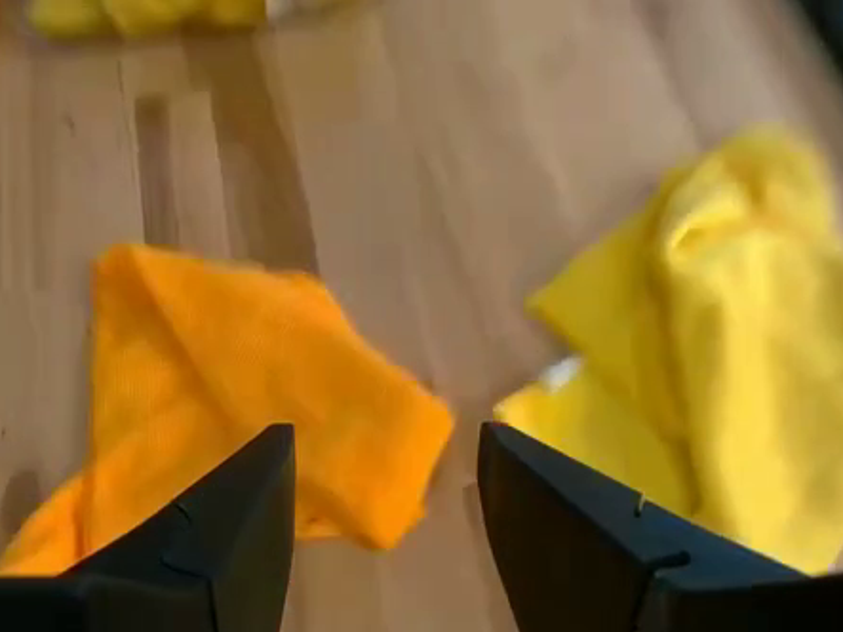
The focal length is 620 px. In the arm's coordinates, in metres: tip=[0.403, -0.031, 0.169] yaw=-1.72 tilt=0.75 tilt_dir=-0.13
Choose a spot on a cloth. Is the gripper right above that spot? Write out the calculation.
Cloth: pixel (231, 353)
Going straight down, the gripper lands at: (372, 524)
Gap right in the picture ≈ -0.060 m
Gap up in the picture ≈ 0.074 m
Picture right, in the arm's axes = (cos(yaw), sin(yaw)) = (cos(-1.72), sin(-1.72)) = (-0.149, -0.989)
Picture up, in the arm's axes = (-sin(yaw), cos(yaw)) = (0.989, -0.149)
Move = gap right × picture right + gap up × picture up = -0.060 × (-0.149, -0.989) + 0.074 × (0.989, -0.149) = (0.082, 0.048) m
Goal = tip + move = (0.403, -0.031) + (0.082, 0.048) = (0.485, 0.017) m
Distance to move = √(0.082² + 0.048²) = 0.095 m
Lined up (within 0.02 m)? 0.095 ≥ 0.02, so no
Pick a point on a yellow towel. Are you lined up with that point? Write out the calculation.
Yellow towel: pixel (741, 389)
Going straight down, the gripper lands at: (372, 524)
Gap right in the picture ≈ 0.159 m
Gap up in the picture ≈ 0.057 m
Picture right, in the arm's axes = (cos(yaw), sin(yaw)) = (cos(-1.72), sin(-1.72)) = (-0.149, -0.989)
Picture up, in the arm's axes = (-sin(yaw), cos(yaw)) = (0.989, -0.149)
Move = gap right × picture right + gap up × picture up = 0.159 × (-0.149, -0.989) + 0.057 × (0.989, -0.149) = (0.033, -0.166) m
Goal = tip + move = (0.403, -0.031) + (0.033, -0.166) = (0.436, -0.197) m
Distance to move = √(0.033² + (-0.166)²) = 0.169 m
Lined up (within 0.02 m)? 0.169 ≥ 0.02, so no
